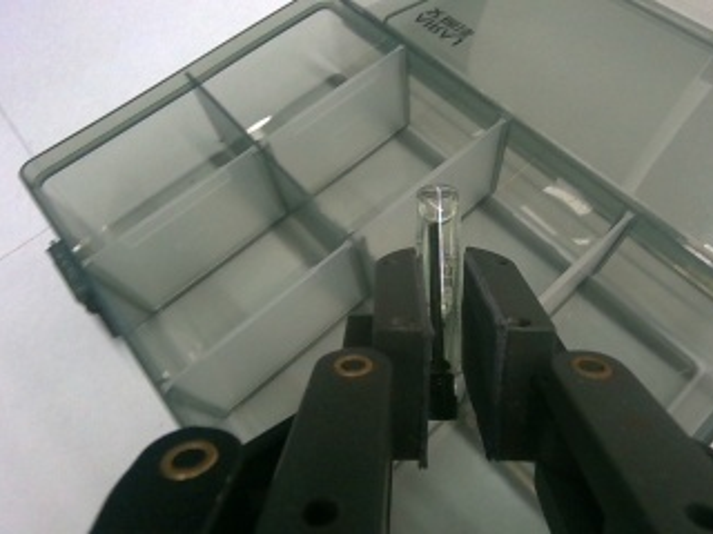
The estimated distance from the organizer box lid @ [705, 167] to the spot at pixel [593, 292] is 7.6 cm.
Measured from the camera, the organizer box lid @ [705, 167] is 18.2 cm away.
As far as I can tell, the spot at pixel [163, 163] is 20.0 cm from the camera.
The z-distance from the camera to the spot at pixel [475, 130] is 20.2 cm.
The spot at pixel [319, 32] lies at roughly 21.1 cm from the camera.
